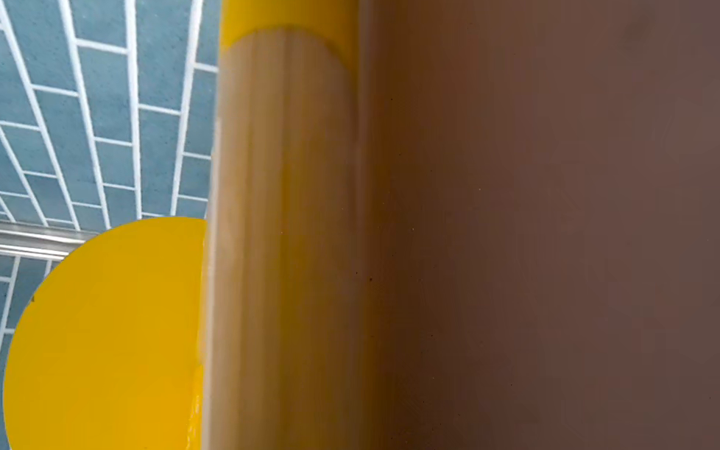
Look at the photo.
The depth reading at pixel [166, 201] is 21.3 inches.
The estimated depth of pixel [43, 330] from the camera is 10.3 inches.
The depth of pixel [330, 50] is 2.7 inches.
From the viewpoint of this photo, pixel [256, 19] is 2.7 inches away.
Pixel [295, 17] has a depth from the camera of 2.7 inches.
